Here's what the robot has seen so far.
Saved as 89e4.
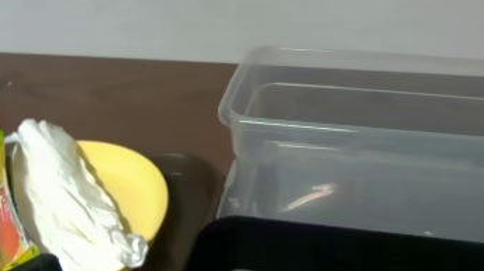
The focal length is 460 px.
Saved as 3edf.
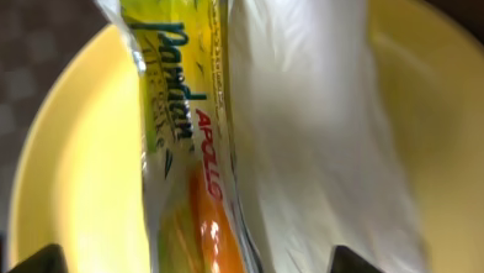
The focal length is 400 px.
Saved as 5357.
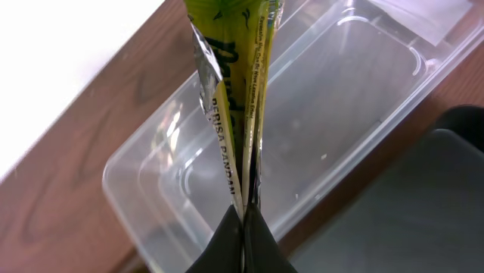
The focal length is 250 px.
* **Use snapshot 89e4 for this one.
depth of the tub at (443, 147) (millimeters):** 268
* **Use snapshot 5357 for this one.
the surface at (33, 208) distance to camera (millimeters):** 343
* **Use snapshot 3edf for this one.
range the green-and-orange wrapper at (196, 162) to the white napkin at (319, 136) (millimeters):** 42
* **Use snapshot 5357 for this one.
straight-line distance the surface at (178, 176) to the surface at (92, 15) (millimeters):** 235
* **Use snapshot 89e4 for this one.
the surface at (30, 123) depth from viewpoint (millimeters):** 396
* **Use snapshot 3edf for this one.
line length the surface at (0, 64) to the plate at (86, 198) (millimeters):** 66
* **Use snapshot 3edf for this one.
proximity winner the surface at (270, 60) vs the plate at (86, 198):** surface at (270, 60)
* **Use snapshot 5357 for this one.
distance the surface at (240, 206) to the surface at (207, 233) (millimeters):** 200
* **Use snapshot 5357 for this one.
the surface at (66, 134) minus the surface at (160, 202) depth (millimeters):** 67
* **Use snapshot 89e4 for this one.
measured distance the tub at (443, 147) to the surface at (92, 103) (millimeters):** 396
